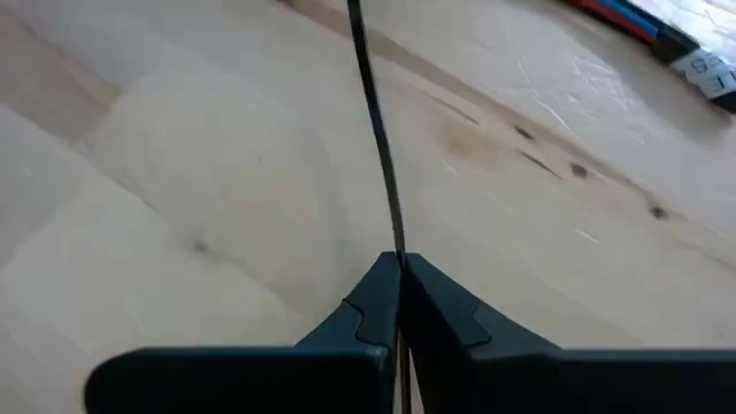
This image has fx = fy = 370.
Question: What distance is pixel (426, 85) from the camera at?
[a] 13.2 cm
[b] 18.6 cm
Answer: [a]

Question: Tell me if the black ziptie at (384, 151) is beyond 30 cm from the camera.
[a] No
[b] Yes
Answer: [a]

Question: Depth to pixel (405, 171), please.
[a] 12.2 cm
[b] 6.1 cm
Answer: [a]

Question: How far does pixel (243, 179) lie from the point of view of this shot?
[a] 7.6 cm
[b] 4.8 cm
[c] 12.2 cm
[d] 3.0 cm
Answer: [c]

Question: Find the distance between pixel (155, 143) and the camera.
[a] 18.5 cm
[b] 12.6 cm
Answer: [b]

